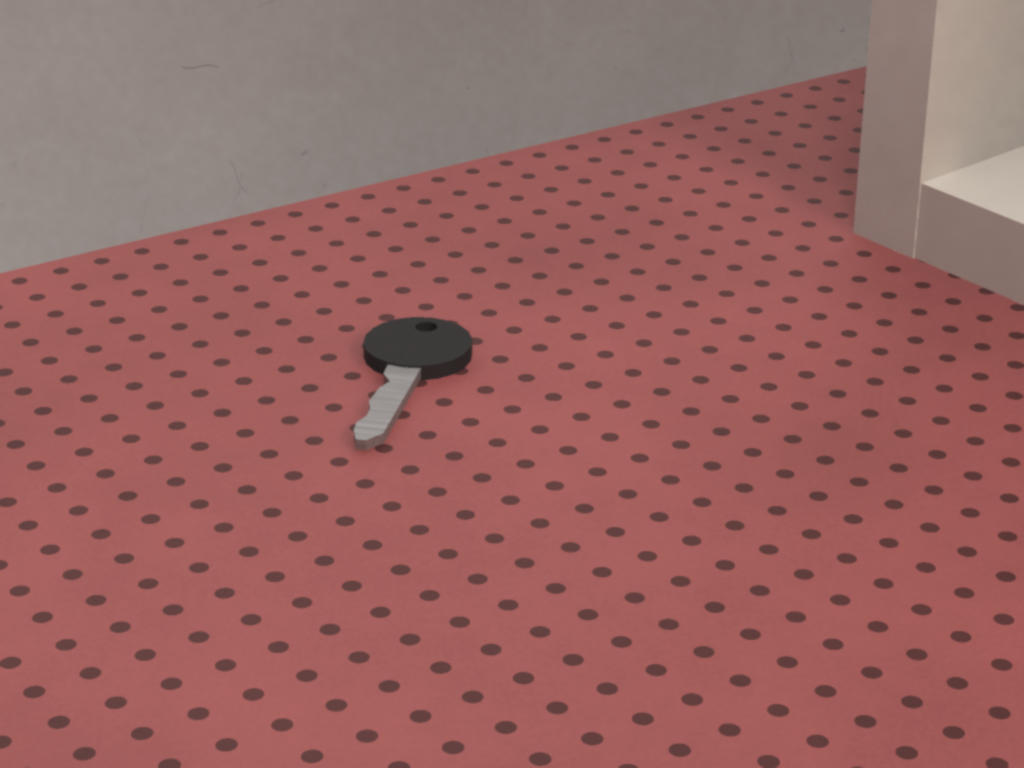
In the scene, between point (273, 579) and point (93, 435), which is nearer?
point (273, 579)

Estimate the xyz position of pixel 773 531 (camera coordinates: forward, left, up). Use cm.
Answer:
(36.9, -4.1, -2.3)

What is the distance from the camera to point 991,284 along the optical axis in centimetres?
44.7

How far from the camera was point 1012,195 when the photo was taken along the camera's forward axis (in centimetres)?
44.8

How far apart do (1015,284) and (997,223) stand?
0.012m

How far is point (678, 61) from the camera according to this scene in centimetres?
79.5

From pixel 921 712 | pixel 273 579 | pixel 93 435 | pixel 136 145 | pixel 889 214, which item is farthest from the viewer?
pixel 136 145

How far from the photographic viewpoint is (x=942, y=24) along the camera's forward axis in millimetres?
439

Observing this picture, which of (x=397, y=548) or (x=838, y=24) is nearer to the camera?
(x=397, y=548)

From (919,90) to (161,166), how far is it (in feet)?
1.025

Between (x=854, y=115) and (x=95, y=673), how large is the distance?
258 mm

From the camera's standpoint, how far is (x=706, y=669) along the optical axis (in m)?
0.335

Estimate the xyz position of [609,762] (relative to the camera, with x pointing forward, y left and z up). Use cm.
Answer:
(31.6, -1.3, -5.1)

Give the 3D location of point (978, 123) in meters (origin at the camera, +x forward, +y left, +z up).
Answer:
(0.458, -0.091, 0.051)

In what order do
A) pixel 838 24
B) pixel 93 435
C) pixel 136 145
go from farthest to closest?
pixel 838 24 > pixel 136 145 > pixel 93 435

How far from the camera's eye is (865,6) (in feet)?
2.731

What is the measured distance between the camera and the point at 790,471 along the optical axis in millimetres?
385

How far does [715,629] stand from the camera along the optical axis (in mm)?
344

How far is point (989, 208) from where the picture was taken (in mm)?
442

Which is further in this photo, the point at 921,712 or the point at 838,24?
the point at 838,24

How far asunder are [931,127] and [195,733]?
0.202 m

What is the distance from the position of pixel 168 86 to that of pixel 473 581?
0.368m

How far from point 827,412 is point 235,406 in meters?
0.101
